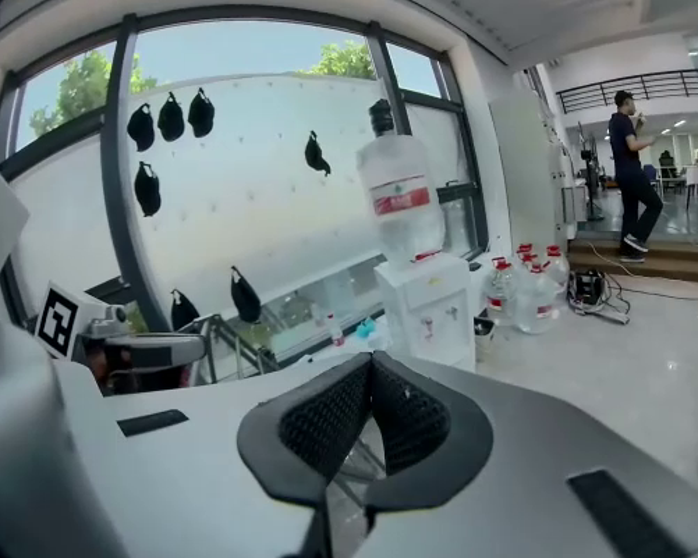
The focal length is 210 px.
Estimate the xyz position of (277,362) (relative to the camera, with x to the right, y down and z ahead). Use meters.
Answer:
(-0.391, 0.460, 1.122)

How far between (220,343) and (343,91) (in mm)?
1684

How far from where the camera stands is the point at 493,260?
1408 millimetres

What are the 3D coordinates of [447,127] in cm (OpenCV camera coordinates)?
(88.1, -137.6, 148.9)

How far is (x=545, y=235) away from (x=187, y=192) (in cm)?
256.8

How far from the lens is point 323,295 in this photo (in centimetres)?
127.6

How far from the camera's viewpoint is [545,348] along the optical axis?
1045 mm

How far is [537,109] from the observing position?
957mm

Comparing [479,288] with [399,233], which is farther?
[479,288]

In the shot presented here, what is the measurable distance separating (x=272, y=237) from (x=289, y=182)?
1.008 ft

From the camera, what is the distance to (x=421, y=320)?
0.731m

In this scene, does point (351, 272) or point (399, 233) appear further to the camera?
point (351, 272)

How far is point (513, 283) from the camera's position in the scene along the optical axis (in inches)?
49.81

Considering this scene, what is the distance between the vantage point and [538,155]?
1.148 m

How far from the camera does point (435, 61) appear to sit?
4.517ft

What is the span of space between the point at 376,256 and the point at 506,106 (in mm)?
1789

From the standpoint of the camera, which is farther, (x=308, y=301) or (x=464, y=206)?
(x=464, y=206)
